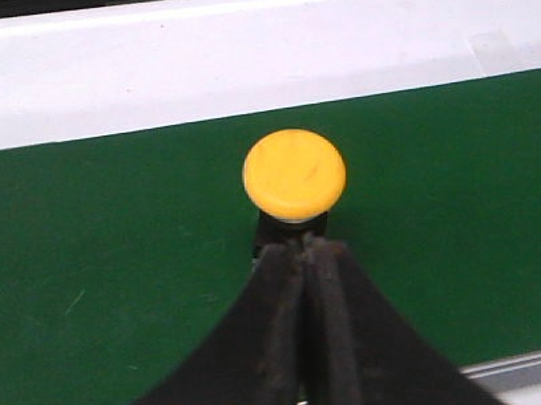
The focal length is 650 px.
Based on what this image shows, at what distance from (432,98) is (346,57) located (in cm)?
12.0

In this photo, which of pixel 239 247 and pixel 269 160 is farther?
pixel 239 247

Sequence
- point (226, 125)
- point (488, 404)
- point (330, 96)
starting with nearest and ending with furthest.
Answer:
point (488, 404) < point (226, 125) < point (330, 96)

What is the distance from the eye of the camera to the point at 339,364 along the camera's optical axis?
75mm

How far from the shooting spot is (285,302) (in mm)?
90

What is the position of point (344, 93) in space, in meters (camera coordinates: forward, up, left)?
(0.445, 0.075, -0.051)

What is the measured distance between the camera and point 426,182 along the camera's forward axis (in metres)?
0.330

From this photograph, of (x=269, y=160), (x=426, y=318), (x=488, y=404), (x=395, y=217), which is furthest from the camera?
(x=395, y=217)

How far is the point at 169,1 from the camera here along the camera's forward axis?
48.6 centimetres

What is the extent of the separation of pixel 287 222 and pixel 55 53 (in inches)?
11.07

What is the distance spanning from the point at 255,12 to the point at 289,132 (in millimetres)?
263

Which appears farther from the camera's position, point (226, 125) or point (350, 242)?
point (226, 125)

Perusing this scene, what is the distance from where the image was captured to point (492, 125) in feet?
1.141

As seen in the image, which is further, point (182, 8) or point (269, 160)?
point (182, 8)

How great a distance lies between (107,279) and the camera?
12.06 inches

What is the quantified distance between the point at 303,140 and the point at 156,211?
109 millimetres

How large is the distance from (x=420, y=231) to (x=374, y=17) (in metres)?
0.224

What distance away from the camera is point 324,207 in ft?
0.773

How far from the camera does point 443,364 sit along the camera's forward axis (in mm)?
74

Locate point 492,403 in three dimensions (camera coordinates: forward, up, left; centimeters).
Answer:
(6.5, -1.9, -2.2)

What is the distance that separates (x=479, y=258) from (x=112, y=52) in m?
0.290

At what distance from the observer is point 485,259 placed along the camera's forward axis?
0.309 m

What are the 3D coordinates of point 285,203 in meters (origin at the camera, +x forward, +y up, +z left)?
(0.231, 0.000, -0.005)
